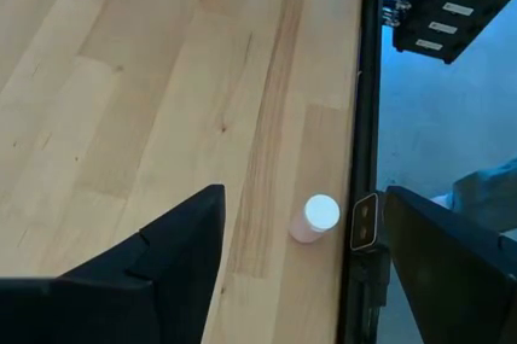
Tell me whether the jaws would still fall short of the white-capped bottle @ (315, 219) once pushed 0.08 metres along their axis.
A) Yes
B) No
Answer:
A) Yes
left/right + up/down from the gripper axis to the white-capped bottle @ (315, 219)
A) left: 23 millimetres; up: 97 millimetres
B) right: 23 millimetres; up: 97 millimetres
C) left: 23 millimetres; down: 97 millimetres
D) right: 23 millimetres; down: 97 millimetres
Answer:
D) right: 23 millimetres; down: 97 millimetres
